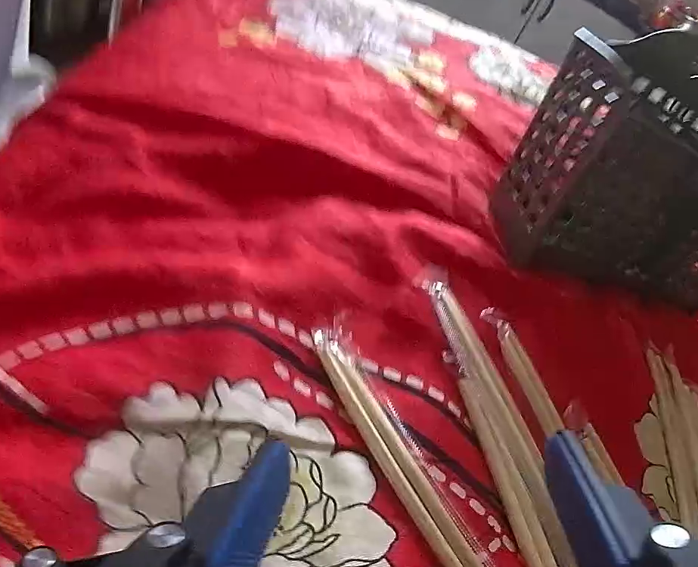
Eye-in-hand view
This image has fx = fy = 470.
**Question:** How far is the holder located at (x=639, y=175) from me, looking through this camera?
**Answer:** Maybe 19.3 centimeters.

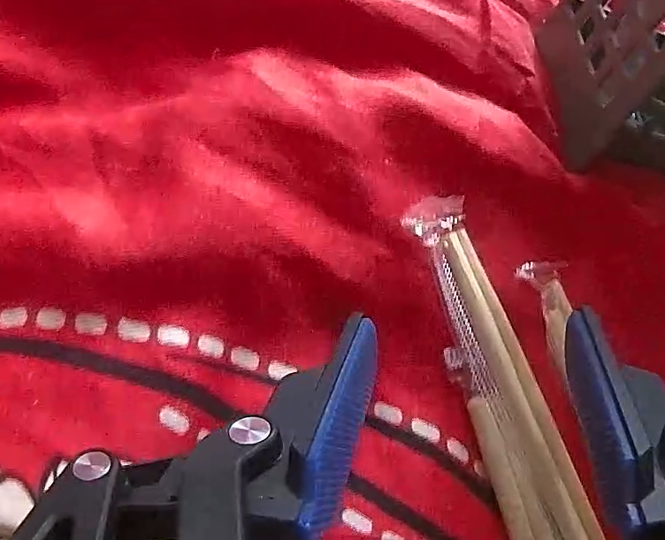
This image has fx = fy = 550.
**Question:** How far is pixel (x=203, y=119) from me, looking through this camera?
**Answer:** Maybe 12.5 centimeters.

